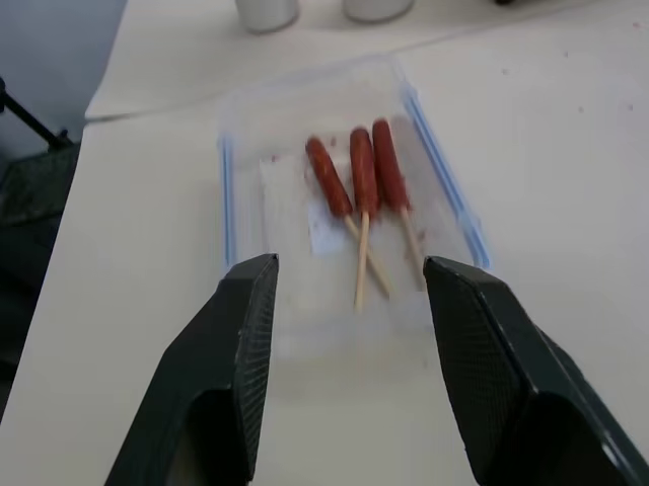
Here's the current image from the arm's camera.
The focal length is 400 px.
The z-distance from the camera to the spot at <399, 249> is 26 centimetres.
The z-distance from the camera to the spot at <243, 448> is 6 centimetres.
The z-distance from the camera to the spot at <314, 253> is 28 centimetres.
